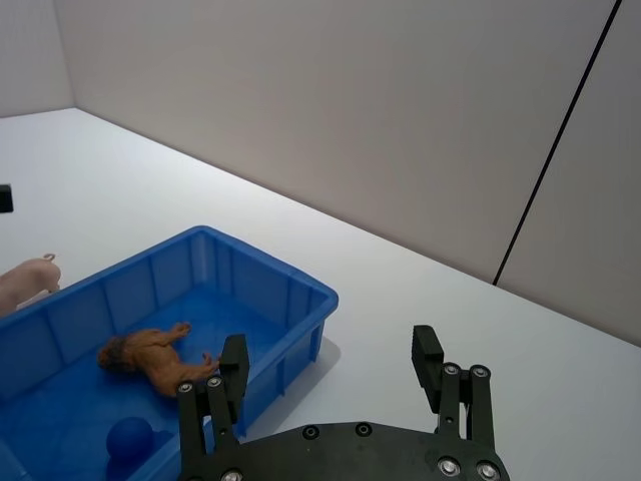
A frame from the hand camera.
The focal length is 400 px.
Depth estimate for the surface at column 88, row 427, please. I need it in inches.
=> Approximately 11.5 inches.
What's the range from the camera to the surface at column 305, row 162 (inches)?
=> Approximately 23.9 inches.
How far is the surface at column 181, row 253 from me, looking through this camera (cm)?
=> Approximately 39.8 centimeters.
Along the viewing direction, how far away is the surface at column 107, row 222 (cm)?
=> Approximately 54.4 centimeters.
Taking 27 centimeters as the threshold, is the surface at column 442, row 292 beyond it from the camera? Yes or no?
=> Yes.
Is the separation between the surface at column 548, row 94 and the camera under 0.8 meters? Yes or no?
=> Yes.
